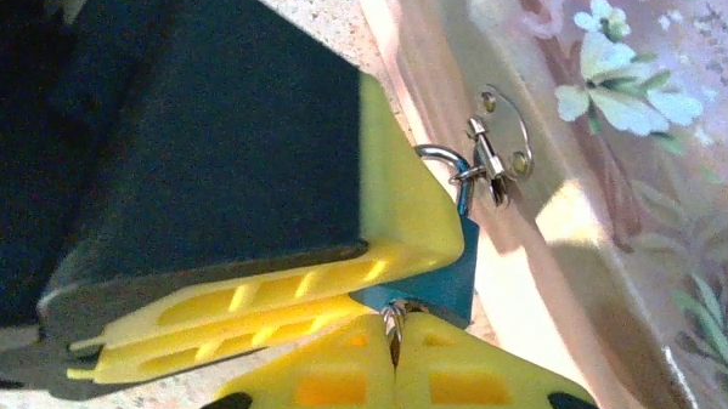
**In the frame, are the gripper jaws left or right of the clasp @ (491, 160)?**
Left

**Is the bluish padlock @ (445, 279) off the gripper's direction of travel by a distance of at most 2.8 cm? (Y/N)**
Y

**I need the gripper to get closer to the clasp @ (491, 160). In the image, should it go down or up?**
Up

